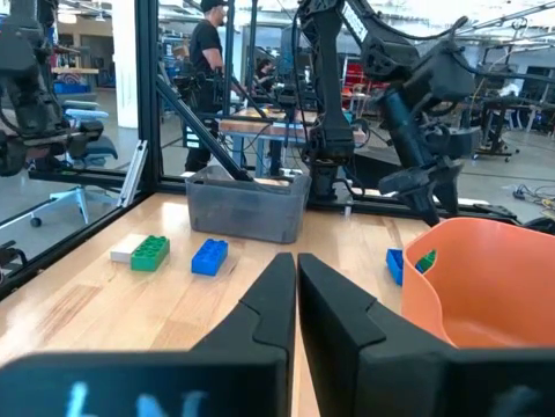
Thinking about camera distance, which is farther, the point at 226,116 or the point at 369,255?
the point at 226,116

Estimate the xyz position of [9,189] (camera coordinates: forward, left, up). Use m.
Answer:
(2.997, 2.225, 0.159)

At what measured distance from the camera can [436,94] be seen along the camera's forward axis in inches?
19.35

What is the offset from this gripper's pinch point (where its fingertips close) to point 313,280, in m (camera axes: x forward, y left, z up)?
(-0.021, -0.002, 0.001)

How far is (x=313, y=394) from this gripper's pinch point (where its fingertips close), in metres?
0.242

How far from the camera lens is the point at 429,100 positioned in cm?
51.1

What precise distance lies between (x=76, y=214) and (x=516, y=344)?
111.09 inches

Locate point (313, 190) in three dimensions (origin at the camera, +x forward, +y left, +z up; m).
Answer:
(0.748, -0.072, 0.036)

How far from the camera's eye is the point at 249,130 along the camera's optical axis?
1938 mm

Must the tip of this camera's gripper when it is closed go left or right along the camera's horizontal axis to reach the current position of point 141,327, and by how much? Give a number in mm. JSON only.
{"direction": "left", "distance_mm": 142}

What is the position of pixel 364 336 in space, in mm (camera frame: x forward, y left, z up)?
(62, -14, -21)

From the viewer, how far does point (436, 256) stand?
373mm

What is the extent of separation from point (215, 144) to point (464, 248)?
0.492m

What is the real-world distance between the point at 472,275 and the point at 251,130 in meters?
1.652

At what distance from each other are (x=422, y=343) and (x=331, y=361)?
2.4 centimetres

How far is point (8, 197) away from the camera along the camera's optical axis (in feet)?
9.279

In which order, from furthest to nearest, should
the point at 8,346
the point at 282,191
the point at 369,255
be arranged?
the point at 282,191 → the point at 369,255 → the point at 8,346

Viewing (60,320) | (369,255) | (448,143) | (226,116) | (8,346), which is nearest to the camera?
(8,346)

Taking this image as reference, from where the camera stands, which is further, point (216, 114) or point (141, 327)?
point (216, 114)

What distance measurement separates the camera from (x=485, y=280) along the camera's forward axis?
38.8 centimetres

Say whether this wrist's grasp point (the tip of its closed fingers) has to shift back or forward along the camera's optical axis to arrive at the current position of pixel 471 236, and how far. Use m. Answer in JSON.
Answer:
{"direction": "forward", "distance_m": 0.275}

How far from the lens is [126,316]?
1.246 feet

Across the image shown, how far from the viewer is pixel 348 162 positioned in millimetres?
793

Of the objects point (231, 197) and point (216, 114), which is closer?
point (231, 197)

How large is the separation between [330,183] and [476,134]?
0.290m

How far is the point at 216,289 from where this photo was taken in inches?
17.52

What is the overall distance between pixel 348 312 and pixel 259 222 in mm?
502
